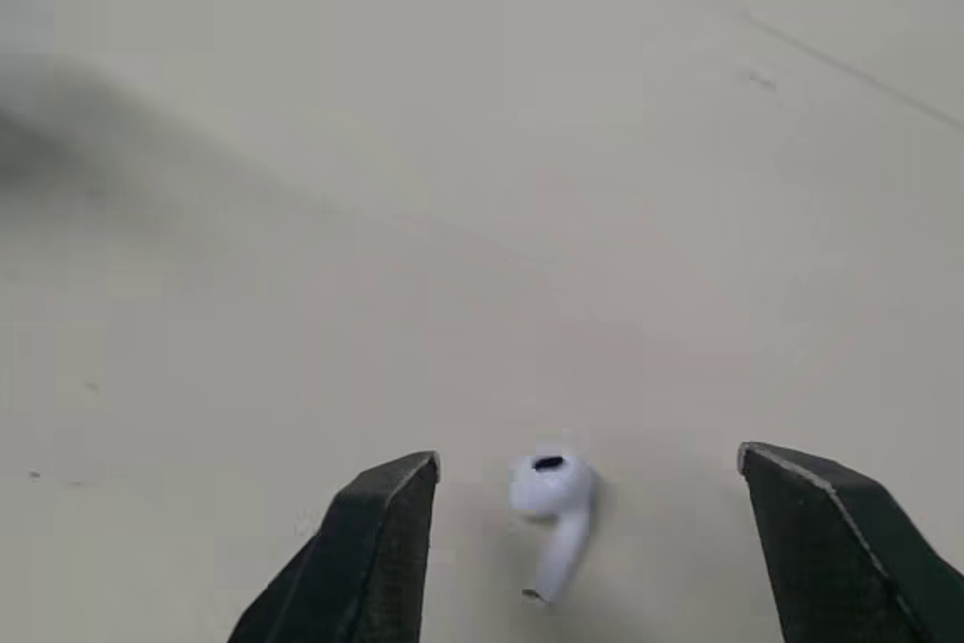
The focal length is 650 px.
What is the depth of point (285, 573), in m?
0.067
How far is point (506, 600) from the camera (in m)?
0.120
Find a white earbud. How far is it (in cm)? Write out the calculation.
Position in the image: (553, 484)
Edges: (553, 454), (553, 601)
Size in the image = 601 - 454 = 147 px
Actual size ~ 2.9 cm
Depth = focal length * actual size / size in the image = 650 * 2.9 / 147 = 12.8 cm
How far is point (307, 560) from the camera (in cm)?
6.7
